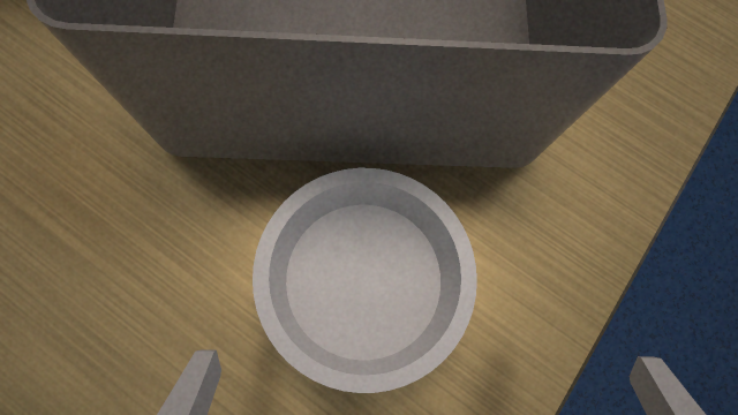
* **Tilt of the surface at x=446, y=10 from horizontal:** 0 deg
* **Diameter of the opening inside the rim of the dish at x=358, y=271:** 2.2 inches
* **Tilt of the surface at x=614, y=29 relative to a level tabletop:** 90 deg
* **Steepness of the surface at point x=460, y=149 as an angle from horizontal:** 90 deg
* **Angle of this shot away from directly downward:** 16 deg
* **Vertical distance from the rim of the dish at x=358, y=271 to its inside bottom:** 0.6 inches
